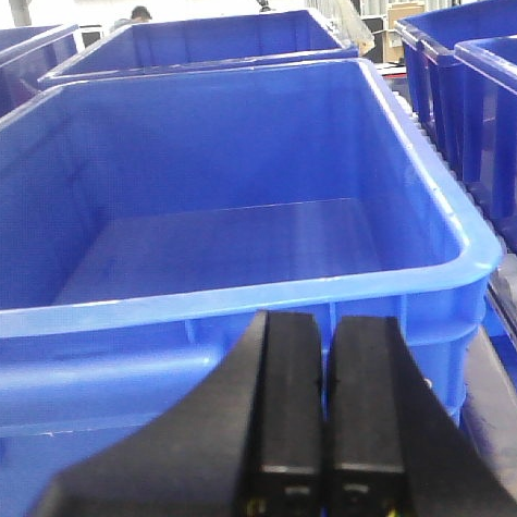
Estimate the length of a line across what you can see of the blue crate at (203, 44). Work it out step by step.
Actual size: about 35.3 cm
Endpoints: (76, 57), (333, 32)
Apparent size = sqrt((333 - 76)^2 + (57 - 32)^2) = 258 px
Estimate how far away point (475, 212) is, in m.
0.237
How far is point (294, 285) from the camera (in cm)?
19.4
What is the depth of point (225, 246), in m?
0.557
